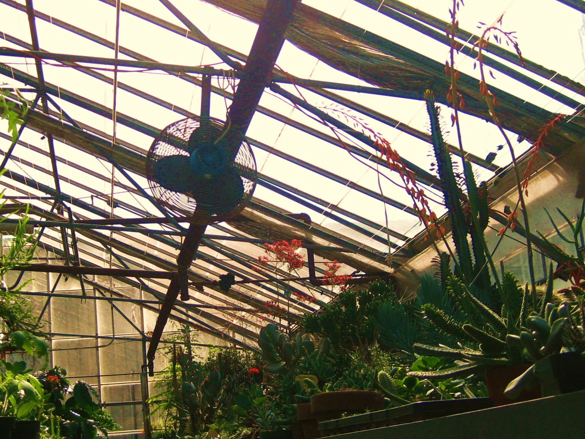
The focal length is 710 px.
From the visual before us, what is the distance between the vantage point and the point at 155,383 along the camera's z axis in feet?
41.8

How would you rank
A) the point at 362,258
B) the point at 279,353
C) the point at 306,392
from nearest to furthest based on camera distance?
the point at 306,392, the point at 279,353, the point at 362,258

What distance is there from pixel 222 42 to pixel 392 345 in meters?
3.50

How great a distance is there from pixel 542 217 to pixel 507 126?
3.20 ft

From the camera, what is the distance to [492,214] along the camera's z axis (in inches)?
199

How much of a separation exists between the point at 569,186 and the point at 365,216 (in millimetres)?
2562

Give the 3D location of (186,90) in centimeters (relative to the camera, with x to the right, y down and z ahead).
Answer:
(-94, -115, 639)

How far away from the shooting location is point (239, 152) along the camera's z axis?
4438 millimetres

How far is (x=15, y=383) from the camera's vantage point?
7.59 feet

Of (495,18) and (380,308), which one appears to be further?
(495,18)

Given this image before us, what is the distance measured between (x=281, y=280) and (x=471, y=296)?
22.5ft

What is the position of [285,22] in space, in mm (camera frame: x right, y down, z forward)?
(-39, -1043, 3830)

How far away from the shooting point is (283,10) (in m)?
3.72

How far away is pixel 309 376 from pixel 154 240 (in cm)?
810

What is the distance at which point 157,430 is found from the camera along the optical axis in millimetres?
9828

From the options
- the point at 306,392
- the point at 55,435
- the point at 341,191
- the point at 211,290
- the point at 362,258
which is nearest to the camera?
the point at 306,392

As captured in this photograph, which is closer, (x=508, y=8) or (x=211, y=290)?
(x=508, y=8)

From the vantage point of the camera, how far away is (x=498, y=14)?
4103 millimetres

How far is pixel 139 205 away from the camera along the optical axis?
9420 mm

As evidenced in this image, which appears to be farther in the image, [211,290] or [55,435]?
[211,290]

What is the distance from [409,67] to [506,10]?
29.3 inches

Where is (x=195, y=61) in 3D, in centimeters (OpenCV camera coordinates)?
(-79, -128, 581)

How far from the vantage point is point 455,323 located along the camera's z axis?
1.34 metres
